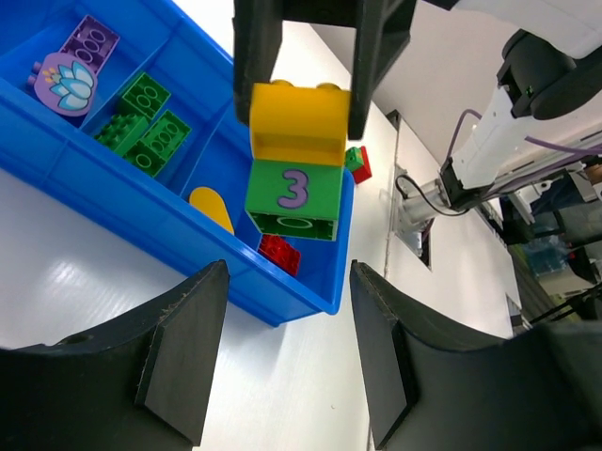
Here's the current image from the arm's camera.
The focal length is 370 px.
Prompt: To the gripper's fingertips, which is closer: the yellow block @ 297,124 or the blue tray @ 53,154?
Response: yellow block

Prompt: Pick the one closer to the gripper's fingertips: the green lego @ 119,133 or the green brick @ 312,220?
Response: green brick

